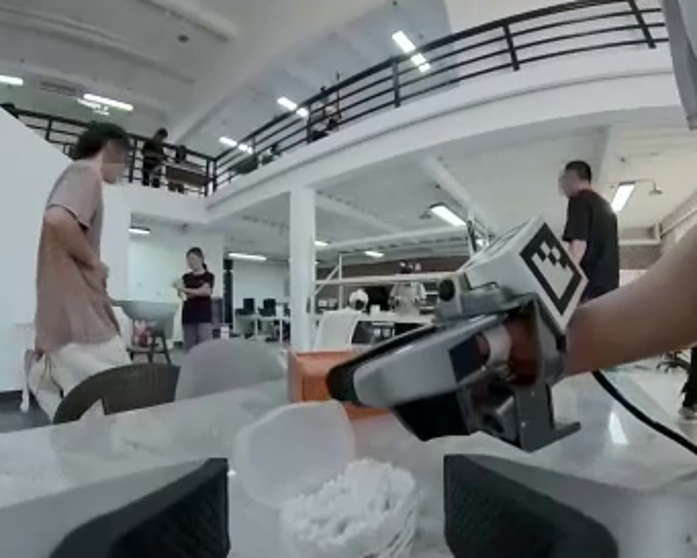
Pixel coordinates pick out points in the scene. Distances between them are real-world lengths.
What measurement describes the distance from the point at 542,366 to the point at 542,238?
0.10 metres

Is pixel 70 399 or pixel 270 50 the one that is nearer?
pixel 70 399

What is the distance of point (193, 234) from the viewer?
568.6cm

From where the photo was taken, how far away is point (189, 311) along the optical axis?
9.709 ft

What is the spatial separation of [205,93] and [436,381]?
7.33 meters

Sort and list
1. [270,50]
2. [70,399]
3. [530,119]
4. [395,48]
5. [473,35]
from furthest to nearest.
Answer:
[395,48] → [270,50] → [473,35] → [530,119] → [70,399]

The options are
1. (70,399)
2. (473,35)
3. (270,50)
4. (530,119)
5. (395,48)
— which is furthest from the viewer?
(395,48)

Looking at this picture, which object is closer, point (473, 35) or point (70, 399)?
point (70, 399)

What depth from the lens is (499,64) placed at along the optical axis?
2533 mm

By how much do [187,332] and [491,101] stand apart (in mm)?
3643

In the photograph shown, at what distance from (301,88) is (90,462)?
7.87 m

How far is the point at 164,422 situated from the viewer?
1.175 ft

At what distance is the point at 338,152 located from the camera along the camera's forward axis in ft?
11.09

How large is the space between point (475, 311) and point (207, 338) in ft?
10.63

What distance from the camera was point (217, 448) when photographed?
1.003 feet

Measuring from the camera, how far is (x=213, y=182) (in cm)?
536.7

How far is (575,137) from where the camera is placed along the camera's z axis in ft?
8.94

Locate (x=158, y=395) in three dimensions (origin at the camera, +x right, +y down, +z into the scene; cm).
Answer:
(-67.8, 40.6, 94.2)

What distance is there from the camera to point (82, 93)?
190.41 inches

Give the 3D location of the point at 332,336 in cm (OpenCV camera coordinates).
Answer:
(-11.6, 41.0, 219.0)

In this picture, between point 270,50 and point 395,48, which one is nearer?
point 270,50

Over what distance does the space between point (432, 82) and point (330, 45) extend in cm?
365.4

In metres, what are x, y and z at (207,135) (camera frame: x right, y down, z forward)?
(-3.801, -3.996, 7.733)
